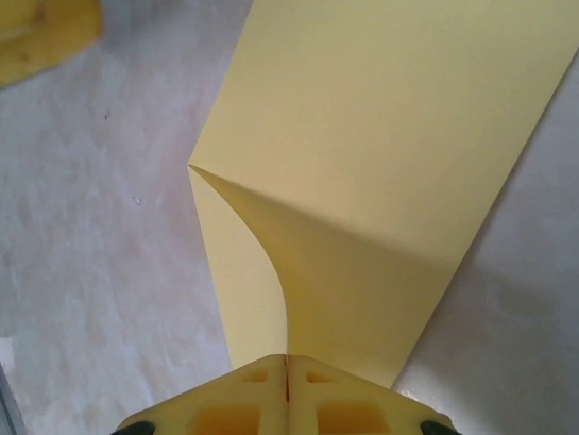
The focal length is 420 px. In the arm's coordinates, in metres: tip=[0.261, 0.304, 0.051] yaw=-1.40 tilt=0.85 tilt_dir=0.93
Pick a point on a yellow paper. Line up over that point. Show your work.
Yellow paper: at (387, 88)
Where the gripper would land: (365, 352)
Offset right in the image ≈ 0.009 m
Offset up in the image ≈ 0.079 m
Image right, in the arm's axes = (cos(yaw), sin(yaw)) = (cos(-1.40), sin(-1.40)) = (0.170, -0.985)
Image up, in the arm's axes = (-sin(yaw), cos(yaw)) = (0.985, 0.170)
Move = offset right · image right + offset up · image up = 0.009 · (0.170, -0.985) + 0.079 · (0.985, 0.170) = (0.079, 0.005) m
Goal = tip + move = (0.261, 0.304) + (0.079, 0.005) = (0.340, 0.309) m
Distance to move = √(0.079² + 0.005²) = 0.079 m
Lined up before moving (within 0.02 m)? 0.079 ≥ 0.02, so no
